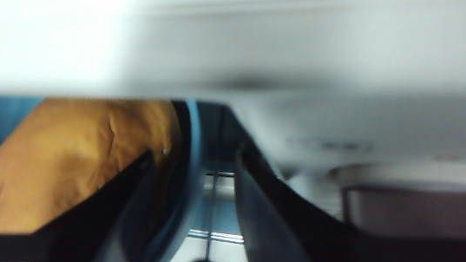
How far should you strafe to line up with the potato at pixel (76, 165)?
0.039 m to the left, more or less.
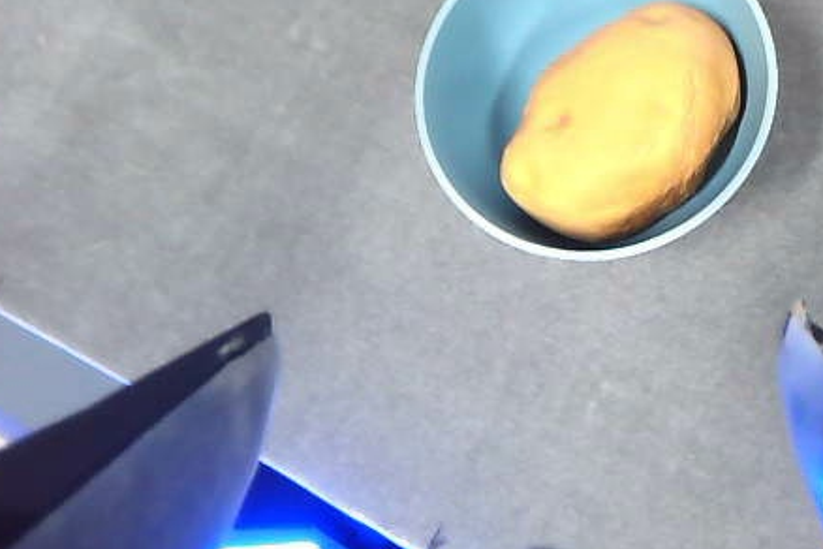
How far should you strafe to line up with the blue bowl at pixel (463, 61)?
0.024 m to the left, more or less.
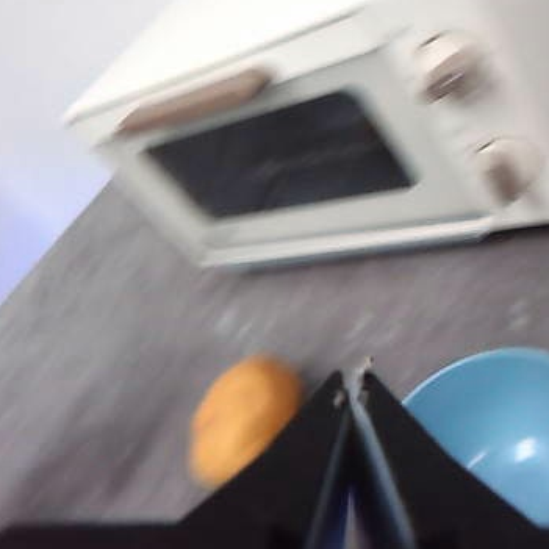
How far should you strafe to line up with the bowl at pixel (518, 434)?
0.088 m to the right, more or less.
